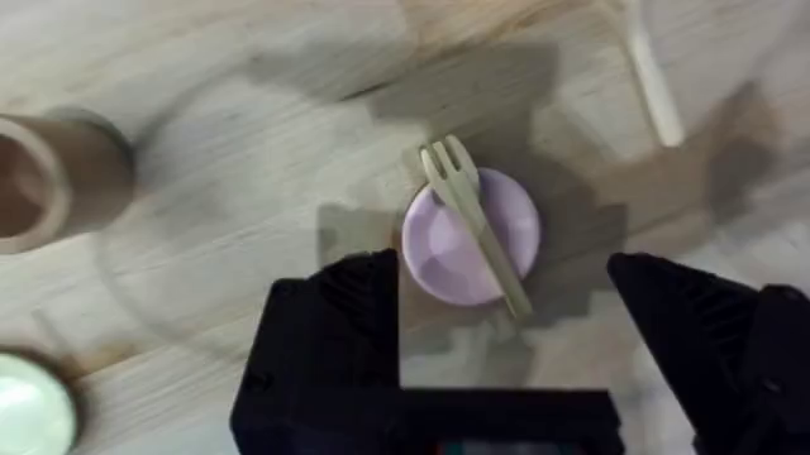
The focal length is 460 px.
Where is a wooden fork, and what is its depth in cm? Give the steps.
Position in the image: (475, 228)
Edges: (433, 141), (528, 314)
Size in pixels = √((528 − 433)² + (314 − 141)²) = 197 px
Physical size ≈ 11.2 cm
Depth = focal length × physical size / size in pixels = 460 × 11.2 / 197 = 26.2 cm
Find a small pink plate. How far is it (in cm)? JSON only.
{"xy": [442, 253], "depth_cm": 26.7}
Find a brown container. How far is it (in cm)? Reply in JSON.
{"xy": [52, 177], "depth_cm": 18.8}
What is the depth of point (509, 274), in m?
0.259
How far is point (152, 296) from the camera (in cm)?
26.0
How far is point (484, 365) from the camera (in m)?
0.288
